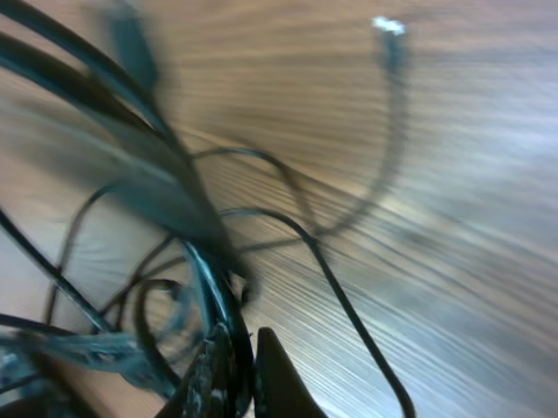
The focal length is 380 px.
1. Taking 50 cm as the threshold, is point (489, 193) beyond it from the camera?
no
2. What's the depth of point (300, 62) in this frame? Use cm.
Depth: 29.5 cm.
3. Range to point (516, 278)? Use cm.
Somewhere near 22.6 cm.
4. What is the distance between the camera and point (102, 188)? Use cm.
Maybe 43.5 cm.
